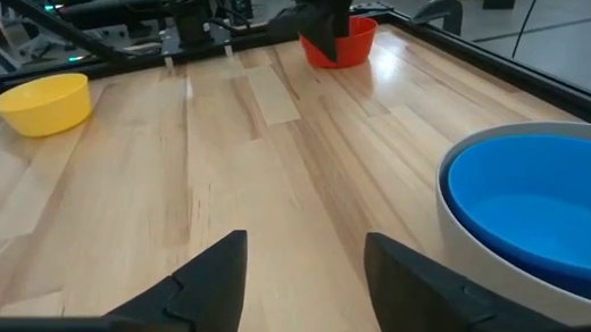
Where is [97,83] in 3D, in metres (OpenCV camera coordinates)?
(-0.329, -0.137, 0.600)

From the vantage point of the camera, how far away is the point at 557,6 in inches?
135.52

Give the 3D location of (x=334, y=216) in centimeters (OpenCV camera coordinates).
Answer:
(3.0, 4.0, 28.9)

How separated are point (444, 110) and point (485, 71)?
12.4 centimetres

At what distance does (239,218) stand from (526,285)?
198 mm

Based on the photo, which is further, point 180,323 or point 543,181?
point 543,181

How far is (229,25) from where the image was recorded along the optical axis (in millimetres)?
685

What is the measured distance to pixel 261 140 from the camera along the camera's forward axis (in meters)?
0.398

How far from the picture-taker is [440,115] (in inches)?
15.90

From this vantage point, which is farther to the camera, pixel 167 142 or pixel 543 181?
pixel 167 142

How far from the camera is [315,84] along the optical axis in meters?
0.504

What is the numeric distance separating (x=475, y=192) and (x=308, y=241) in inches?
4.60

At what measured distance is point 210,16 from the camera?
2.166 ft

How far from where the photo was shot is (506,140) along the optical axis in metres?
0.250

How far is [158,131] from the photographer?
0.440 m

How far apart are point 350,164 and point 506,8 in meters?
4.059

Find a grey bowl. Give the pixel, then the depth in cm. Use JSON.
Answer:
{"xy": [452, 221], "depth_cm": 19.5}

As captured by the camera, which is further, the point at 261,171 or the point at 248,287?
the point at 261,171
